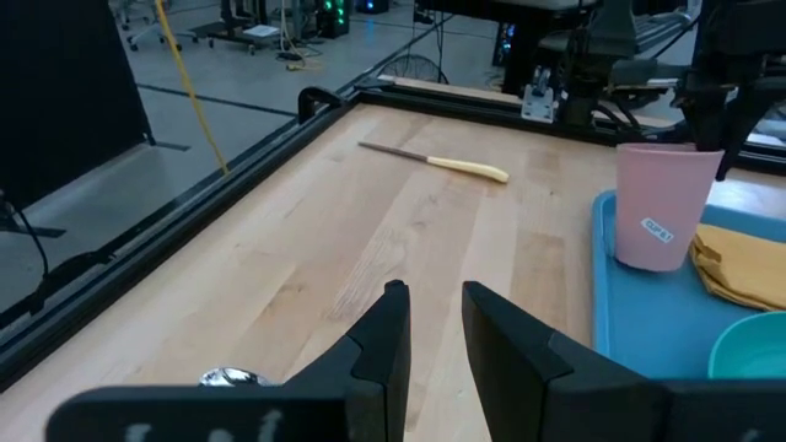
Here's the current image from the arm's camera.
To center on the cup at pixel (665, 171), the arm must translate right.
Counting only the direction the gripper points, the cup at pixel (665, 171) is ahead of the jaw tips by 23.0 cm.
